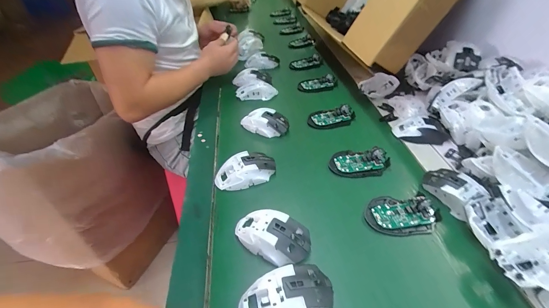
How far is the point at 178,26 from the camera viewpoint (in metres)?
0.647

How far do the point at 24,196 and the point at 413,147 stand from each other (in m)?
0.982

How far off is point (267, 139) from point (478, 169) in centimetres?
40.4

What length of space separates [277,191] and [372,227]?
6.91 inches

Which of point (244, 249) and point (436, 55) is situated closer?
point (244, 249)

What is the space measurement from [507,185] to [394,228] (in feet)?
0.569

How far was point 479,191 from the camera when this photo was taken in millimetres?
426

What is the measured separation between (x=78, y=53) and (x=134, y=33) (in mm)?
811

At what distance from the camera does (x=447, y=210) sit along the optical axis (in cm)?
44.8

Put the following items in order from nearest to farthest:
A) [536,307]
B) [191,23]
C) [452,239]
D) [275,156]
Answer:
[536,307], [452,239], [275,156], [191,23]

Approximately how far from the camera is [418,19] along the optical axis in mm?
668

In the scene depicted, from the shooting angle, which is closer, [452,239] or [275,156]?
[452,239]

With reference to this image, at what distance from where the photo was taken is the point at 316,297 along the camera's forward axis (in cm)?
32.5

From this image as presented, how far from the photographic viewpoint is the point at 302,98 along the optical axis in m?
0.752

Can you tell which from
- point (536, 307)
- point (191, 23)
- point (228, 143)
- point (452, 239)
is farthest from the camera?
point (191, 23)

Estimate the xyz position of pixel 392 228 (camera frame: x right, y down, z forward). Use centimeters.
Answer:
(18.1, 11.5, 41.5)

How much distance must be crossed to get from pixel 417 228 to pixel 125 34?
655 millimetres

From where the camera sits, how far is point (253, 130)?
2.060 feet

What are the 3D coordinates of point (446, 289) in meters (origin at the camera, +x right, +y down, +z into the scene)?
(0.237, 0.187, 0.372)

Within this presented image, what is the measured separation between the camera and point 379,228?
419 millimetres

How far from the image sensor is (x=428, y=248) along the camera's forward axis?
39.8 cm

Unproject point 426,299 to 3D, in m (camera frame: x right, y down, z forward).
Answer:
(0.208, 0.199, 0.368)
